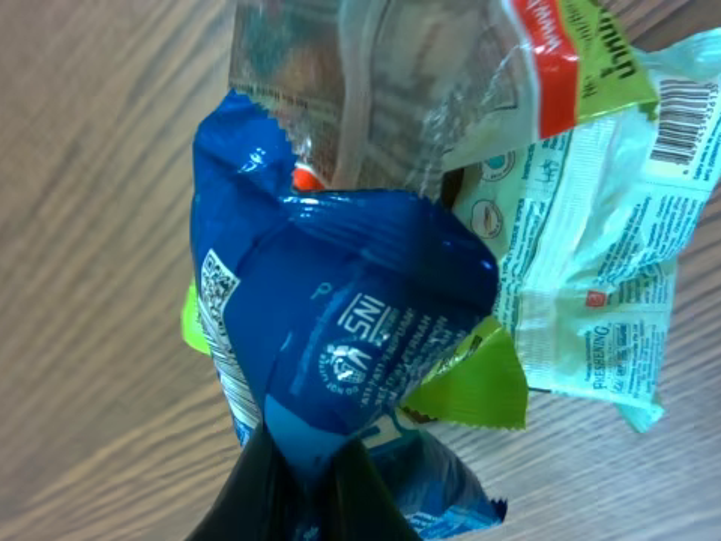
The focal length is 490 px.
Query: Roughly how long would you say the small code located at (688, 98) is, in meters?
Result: 0.022
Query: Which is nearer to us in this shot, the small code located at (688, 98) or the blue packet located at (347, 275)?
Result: blue packet
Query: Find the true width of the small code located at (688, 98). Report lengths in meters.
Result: 0.013
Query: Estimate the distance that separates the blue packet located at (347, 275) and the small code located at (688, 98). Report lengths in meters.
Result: 0.121
